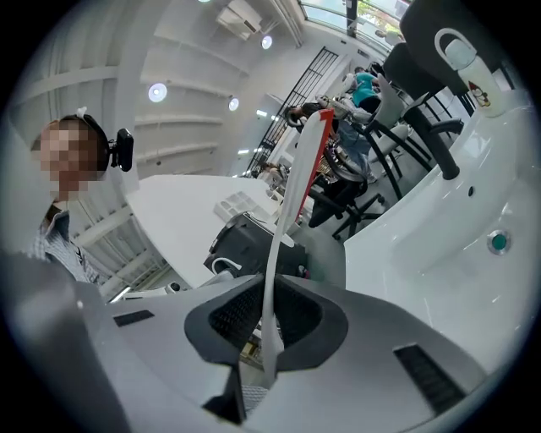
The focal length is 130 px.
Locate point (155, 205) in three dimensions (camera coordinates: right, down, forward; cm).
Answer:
(-221.6, -16.1, 198.0)

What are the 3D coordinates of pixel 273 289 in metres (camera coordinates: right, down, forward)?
(0.002, 0.065, 0.099)

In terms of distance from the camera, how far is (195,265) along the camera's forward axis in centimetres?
162.8

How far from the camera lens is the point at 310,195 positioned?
0.862 m

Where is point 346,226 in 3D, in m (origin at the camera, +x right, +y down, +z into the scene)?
(0.712, 0.121, 1.107)

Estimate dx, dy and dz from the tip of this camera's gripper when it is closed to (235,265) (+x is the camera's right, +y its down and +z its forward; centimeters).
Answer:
(-23.3, 30.3, 70.8)

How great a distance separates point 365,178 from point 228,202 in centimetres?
271.0

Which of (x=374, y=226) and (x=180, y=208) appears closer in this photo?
(x=374, y=226)

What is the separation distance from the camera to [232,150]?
5659 millimetres

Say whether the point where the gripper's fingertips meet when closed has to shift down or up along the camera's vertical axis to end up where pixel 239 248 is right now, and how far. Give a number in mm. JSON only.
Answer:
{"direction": "down", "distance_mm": 304}

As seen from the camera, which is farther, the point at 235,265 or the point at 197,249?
the point at 197,249

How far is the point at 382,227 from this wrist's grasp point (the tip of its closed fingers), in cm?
34.9

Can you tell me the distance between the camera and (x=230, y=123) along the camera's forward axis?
4.647m

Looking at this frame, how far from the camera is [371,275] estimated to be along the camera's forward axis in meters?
0.223

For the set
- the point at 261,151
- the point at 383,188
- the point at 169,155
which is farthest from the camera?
the point at 261,151

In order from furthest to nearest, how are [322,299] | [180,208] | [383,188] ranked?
[180,208] > [383,188] > [322,299]

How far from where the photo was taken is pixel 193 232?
6.831 feet

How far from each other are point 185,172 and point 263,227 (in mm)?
5454

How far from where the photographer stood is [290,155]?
5.081 metres

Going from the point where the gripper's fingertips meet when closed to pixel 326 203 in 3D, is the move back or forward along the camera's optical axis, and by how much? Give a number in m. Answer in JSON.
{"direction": "forward", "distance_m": 0.734}

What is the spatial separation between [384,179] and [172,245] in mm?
3011

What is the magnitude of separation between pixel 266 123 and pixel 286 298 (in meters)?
6.365

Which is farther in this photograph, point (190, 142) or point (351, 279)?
point (190, 142)

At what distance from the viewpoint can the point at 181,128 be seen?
11.406 ft

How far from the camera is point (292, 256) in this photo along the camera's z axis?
4.479 feet

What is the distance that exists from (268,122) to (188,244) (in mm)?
5600

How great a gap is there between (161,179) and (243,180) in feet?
7.855
